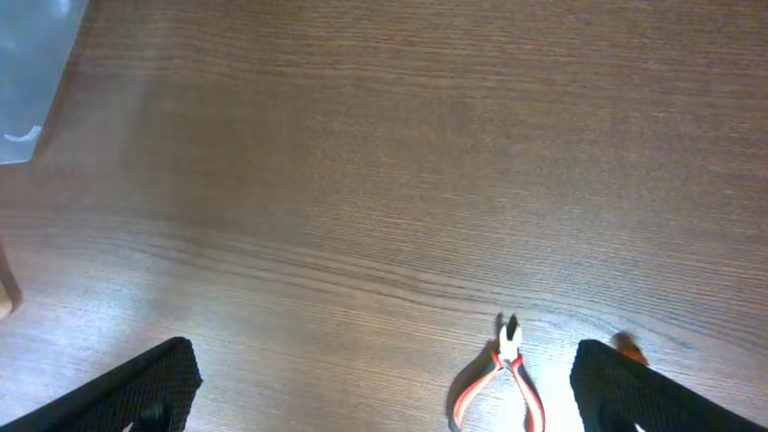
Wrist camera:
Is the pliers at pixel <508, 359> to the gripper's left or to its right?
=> Right, no doubt.
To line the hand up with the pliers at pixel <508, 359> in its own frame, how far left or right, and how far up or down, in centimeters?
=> It's 10.3 centimeters to the right and 16.7 centimeters down.
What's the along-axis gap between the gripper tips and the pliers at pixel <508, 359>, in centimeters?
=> Still 16.7 centimeters.
